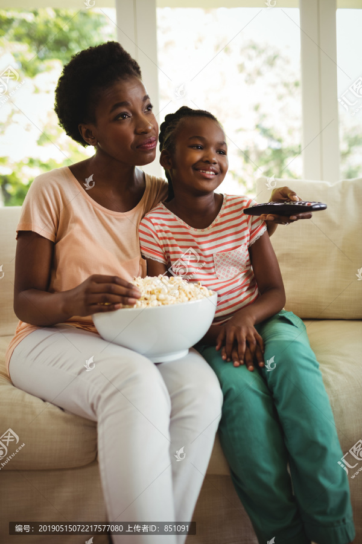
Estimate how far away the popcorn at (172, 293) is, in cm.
97.7
